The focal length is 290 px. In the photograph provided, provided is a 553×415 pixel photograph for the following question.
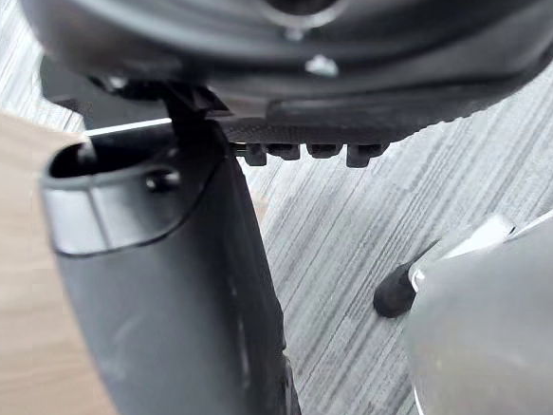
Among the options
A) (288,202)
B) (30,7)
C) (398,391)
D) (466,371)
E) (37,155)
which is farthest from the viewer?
(288,202)

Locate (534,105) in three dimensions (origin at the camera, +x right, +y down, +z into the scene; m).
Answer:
(0.425, -0.167, 0.461)

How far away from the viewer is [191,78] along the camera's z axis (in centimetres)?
4.9

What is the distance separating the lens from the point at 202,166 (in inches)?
2.04

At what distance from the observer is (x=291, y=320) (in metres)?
0.584

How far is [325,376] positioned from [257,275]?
57.1 cm

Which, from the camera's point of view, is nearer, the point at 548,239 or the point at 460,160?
the point at 548,239

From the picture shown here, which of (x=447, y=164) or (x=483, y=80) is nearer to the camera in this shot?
(x=483, y=80)

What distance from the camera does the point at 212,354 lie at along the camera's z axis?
0.049 m

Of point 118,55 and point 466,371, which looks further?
point 466,371

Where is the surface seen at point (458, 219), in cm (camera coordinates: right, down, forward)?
(31.2, 2.1, 48.4)

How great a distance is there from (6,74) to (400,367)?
5.654 ft

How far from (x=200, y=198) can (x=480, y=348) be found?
0.130 metres

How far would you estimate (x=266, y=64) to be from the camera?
0.045 m

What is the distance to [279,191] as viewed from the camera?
641 mm

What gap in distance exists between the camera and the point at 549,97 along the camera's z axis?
17.82 inches

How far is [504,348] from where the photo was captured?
0.346 ft

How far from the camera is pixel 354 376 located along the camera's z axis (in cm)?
51.7

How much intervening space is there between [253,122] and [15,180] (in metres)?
0.314

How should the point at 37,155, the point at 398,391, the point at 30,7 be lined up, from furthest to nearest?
the point at 398,391
the point at 37,155
the point at 30,7

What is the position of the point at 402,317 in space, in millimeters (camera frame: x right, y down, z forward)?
(223, 194, 497)

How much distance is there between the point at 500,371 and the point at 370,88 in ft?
0.384

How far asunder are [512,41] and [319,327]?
57.8cm
